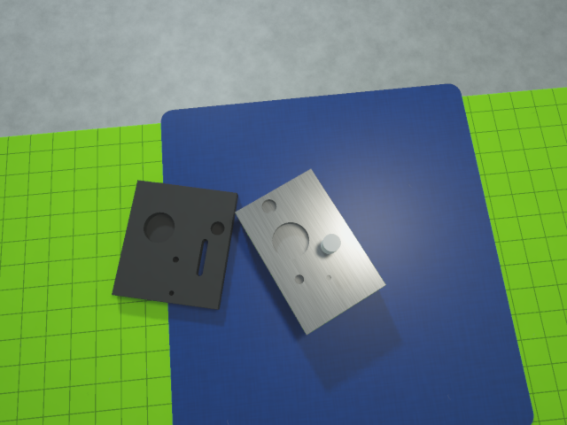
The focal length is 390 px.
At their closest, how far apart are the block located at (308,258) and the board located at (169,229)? 0.005 meters.
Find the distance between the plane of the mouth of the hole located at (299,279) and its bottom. 0.010 meters.
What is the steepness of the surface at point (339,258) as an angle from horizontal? 0°.
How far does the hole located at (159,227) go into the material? 0.010 meters.
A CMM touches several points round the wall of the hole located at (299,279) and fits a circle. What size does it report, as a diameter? 0.009 meters.
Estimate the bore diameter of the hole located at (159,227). 0.034 meters.
